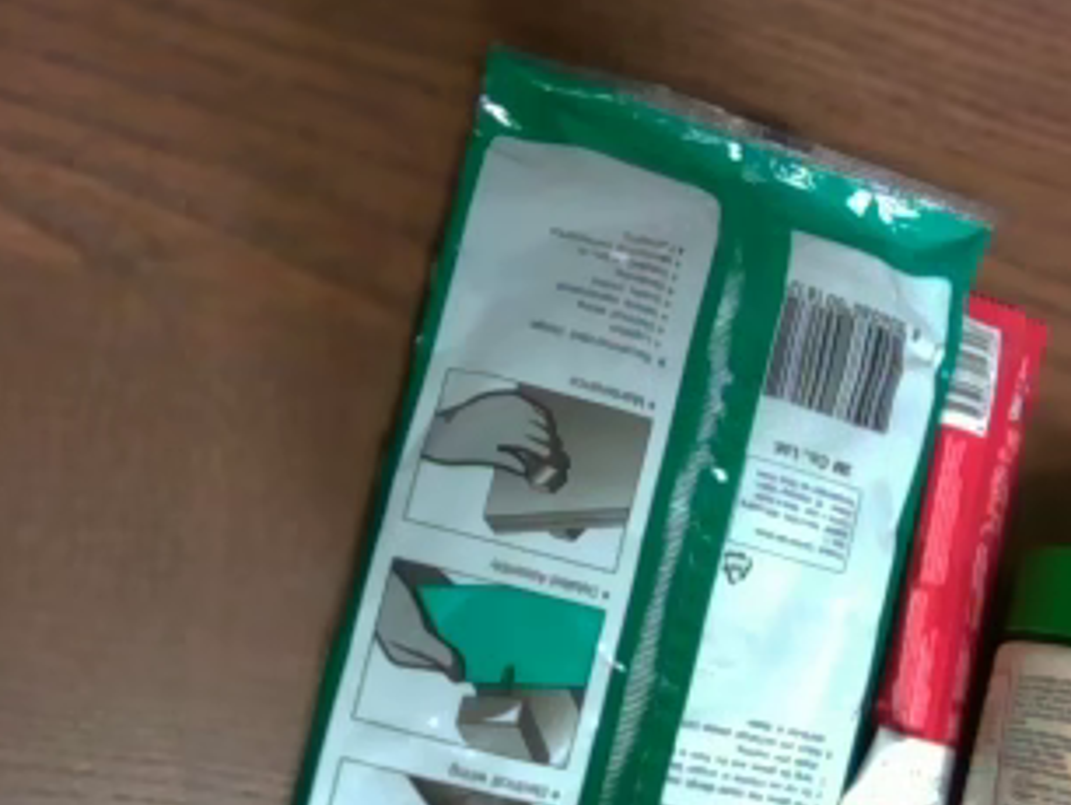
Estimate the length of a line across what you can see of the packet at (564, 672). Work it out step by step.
True size ≈ 12.9 cm
Opposite edges: (348, 615), (848, 748)
Apparent size = sqrt((848 - 348)^2 + (748 - 615)^2) = 517 px
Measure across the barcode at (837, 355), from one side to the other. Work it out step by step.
True size ≈ 2.9 cm
Opposite edges: (820, 409), (854, 306)
Apparent size = sqrt((854 - 820)^2 + (409 - 306)^2) = 108 px
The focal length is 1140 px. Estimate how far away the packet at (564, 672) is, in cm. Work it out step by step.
Depth = focal length * true size / apparent size = 1140 * 12.9 / 517 = 28.4 cm
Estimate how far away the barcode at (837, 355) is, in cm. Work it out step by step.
Depth = focal length * true size / apparent size = 1140 * 2.9 / 108 = 30.6 cm
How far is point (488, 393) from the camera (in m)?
0.269
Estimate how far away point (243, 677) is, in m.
0.267
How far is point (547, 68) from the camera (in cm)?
28.1
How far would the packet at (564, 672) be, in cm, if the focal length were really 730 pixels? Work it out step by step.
Depth = focal length * true size / apparent size = 730 * 12.9 / 517 = 18.2 cm
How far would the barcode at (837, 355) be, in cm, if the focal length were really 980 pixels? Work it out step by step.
Depth = focal length * true size / apparent size = 980 * 2.9 / 108 = 26.3 cm
